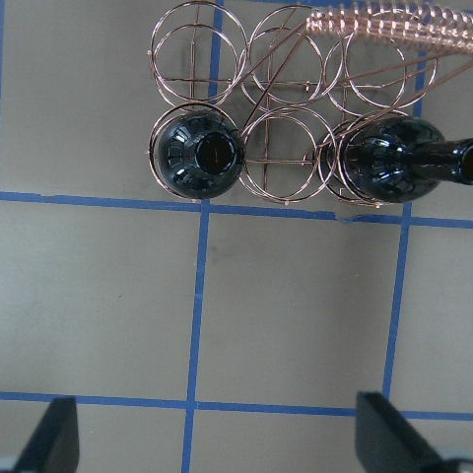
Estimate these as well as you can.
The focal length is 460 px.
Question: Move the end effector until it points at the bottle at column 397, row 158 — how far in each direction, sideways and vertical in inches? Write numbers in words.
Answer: Six inches to the right / four inches up

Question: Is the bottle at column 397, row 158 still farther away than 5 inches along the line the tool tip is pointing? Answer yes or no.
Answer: Yes

